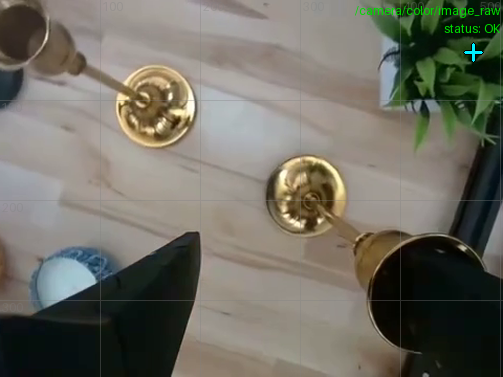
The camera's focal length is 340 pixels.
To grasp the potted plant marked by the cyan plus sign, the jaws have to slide right.
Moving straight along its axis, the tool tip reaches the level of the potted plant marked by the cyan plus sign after 6.8 cm.
